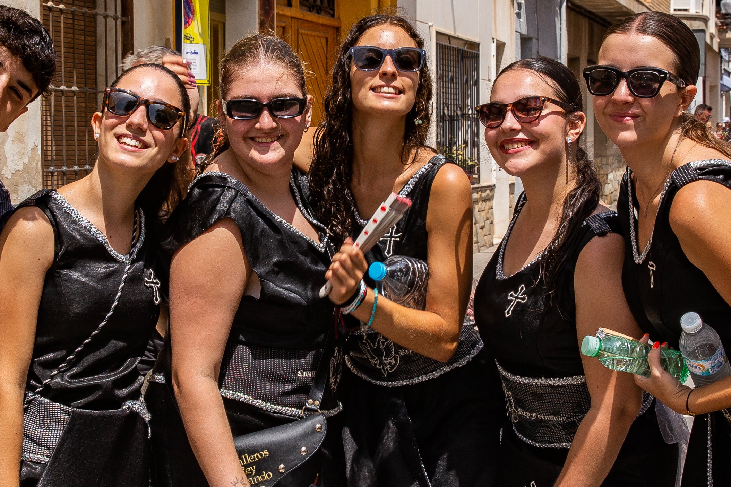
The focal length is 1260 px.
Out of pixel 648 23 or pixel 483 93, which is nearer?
pixel 648 23

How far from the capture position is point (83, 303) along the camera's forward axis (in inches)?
104

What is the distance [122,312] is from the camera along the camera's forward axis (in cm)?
268

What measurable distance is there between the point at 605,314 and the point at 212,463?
2.99 feet

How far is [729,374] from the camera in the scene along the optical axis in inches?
104

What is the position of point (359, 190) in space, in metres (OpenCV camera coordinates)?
(-0.02, -0.13, 3.15)

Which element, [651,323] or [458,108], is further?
[458,108]

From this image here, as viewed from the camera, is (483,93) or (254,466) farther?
(483,93)

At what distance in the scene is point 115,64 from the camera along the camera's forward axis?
29.0 feet

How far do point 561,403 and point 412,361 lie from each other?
365mm

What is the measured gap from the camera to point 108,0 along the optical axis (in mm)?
8764

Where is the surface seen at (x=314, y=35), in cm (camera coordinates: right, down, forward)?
(-55, -219, 1326)

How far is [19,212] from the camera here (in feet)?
8.58

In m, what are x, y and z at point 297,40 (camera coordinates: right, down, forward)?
(-0.70, -2.07, 12.83)

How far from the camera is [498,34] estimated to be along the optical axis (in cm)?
1833

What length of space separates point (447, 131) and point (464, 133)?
595mm

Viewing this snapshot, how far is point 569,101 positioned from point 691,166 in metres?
0.47

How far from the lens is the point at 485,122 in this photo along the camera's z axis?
3.11 metres

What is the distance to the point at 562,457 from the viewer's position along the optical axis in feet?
9.50

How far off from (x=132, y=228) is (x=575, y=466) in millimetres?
1108

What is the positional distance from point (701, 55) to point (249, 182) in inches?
40.3
